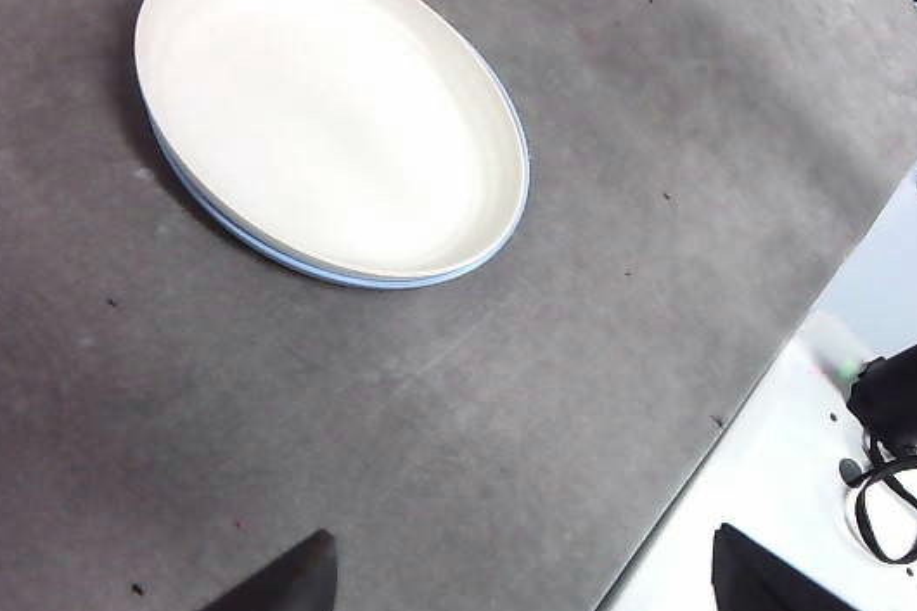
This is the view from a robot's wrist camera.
how to center the jaws on the white plate @ (322, 109)? left or right, up or down, how much
(A) right: 111 mm and down: 49 mm (B) right: 111 mm and up: 49 mm (C) left: 111 mm and down: 49 mm (D) left: 111 mm and up: 49 mm
(D) left: 111 mm and up: 49 mm
What's the forward offset of the white plate @ (322, 109) from the fingertips along the tool axis?
(A) 1276 mm (B) 340 mm (C) 659 mm
(B) 340 mm
